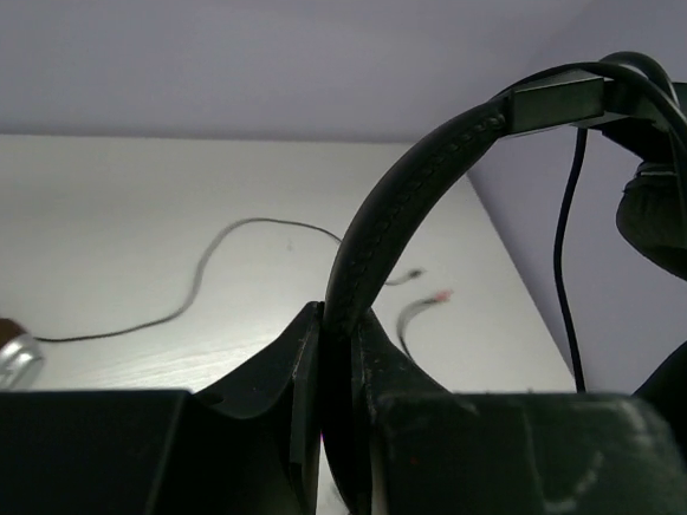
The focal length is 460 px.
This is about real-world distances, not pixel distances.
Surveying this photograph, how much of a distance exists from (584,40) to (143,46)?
2.158 ft

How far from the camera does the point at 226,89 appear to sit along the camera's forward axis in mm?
614

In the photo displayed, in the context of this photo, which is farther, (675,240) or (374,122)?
(374,122)

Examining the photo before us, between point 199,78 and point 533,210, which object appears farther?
point 533,210

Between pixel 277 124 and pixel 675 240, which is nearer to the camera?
pixel 675 240

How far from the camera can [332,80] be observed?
672 mm

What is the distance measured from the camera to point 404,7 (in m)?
0.594

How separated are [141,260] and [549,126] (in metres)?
0.526

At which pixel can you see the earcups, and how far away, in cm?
(673,209), 12.0 cm

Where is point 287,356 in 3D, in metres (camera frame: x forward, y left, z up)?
(0.097, 0.012, -0.021)

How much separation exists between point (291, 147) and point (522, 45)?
413mm

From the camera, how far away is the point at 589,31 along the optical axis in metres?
0.725

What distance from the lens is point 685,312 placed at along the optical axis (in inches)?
26.34

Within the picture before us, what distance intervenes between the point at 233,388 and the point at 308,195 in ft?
2.143

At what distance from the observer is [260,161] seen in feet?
2.331

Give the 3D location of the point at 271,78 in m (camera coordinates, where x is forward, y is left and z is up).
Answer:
(0.625, 0.097, 0.240)

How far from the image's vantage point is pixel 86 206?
551 mm

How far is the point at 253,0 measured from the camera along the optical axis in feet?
1.671
